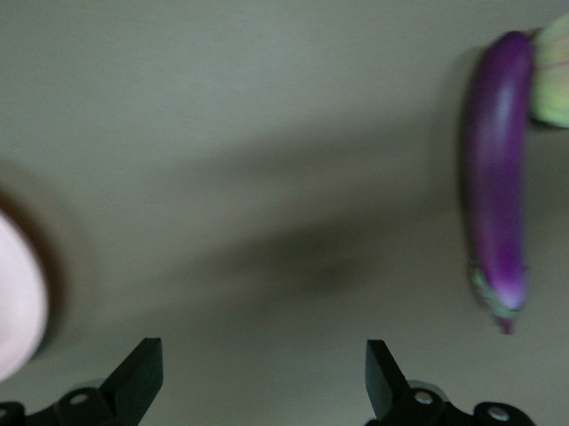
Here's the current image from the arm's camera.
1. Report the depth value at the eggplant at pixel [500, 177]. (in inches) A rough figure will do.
Maybe 10 in.
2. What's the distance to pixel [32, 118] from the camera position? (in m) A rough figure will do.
Pixel [32, 118] sits about 0.25 m away.
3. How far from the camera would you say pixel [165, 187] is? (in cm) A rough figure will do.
27 cm.
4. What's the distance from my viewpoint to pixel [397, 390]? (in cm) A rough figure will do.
Close to 11 cm.
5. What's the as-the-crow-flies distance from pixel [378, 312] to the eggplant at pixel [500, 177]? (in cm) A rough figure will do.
Estimated: 15 cm.
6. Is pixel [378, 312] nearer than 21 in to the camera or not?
yep
